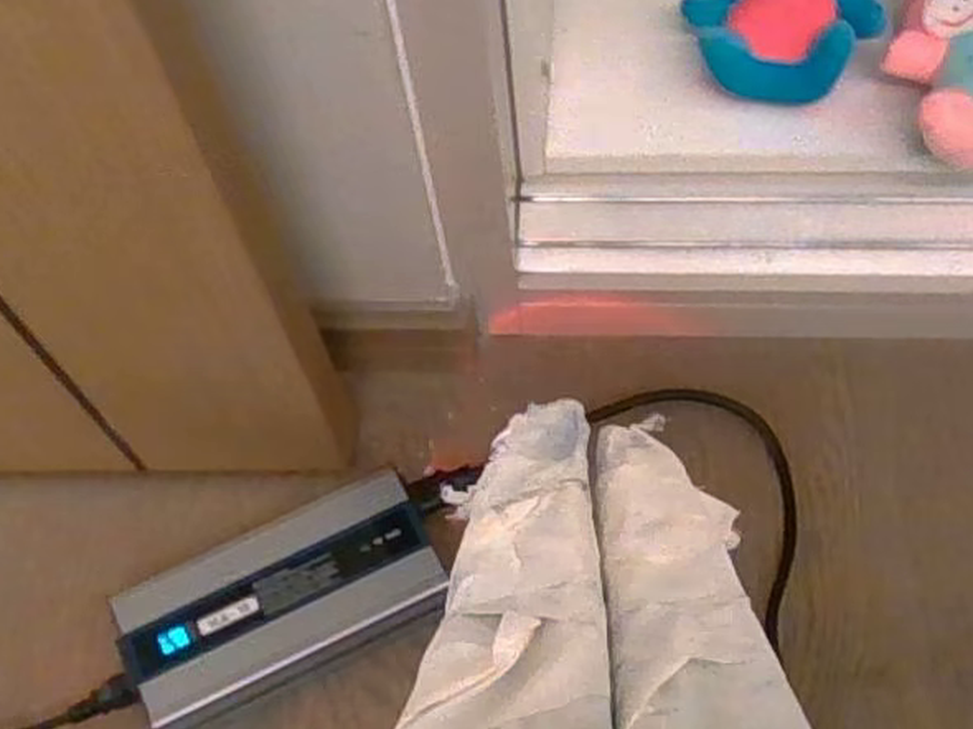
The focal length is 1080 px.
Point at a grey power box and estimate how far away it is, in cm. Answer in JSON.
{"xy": [332, 574], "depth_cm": 72.5}
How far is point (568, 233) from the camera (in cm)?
80.4
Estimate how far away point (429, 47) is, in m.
0.593
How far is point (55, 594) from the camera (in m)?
0.800
